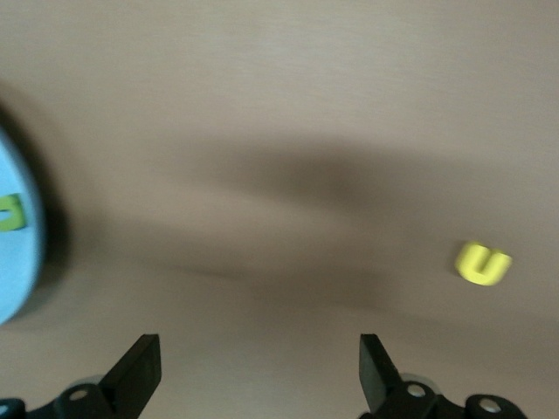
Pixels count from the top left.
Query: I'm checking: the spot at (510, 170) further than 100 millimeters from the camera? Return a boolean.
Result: true
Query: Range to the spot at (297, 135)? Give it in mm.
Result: 202 millimeters
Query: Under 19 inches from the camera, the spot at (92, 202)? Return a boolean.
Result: true
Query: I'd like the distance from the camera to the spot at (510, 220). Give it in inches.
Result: 8.0 inches
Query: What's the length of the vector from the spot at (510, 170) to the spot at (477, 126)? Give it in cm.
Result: 3.4 centimeters
